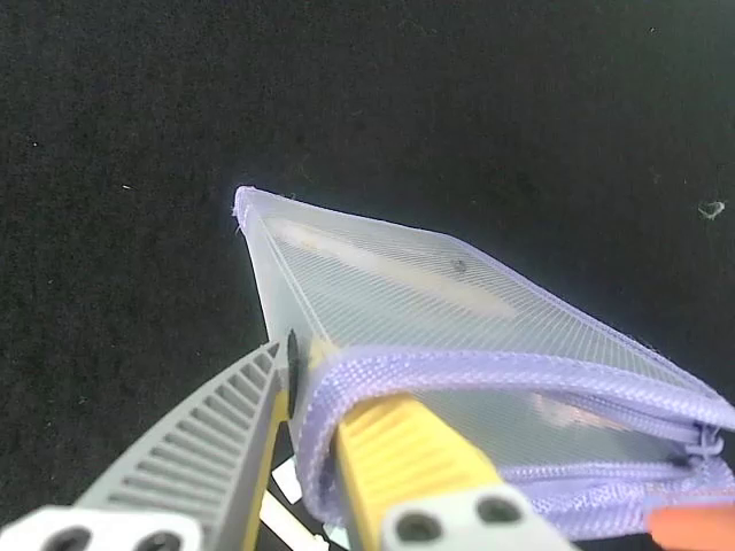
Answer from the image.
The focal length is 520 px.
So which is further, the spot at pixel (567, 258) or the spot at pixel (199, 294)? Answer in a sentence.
I think the spot at pixel (567, 258).
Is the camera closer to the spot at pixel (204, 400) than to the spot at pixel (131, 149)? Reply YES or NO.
YES.
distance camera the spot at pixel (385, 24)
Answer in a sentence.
Its depth is about 316 mm.
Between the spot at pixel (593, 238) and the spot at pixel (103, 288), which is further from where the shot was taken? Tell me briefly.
the spot at pixel (593, 238)
